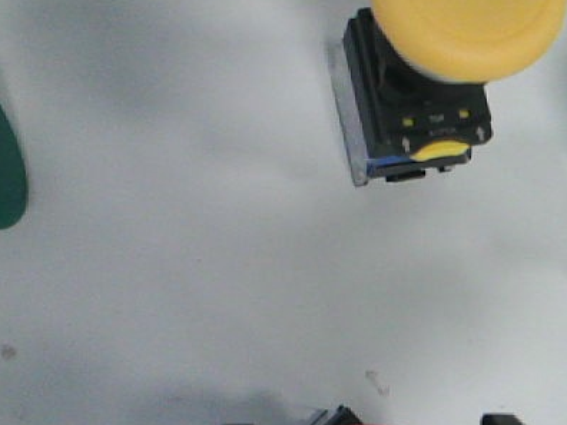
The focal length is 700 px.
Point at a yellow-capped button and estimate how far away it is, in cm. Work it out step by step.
Position in the image: (464, 26)
Endpoints: (381, 27), (560, 27)
Span in the image = 560 - 381 = 179 px
Real span ~ 3.6 cm
Distance = focal length * real span / span in the image = 700 * 3.6 / 179 = 14.1 cm
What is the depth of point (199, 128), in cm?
20.6
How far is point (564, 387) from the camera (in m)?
0.211
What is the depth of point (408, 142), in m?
0.171
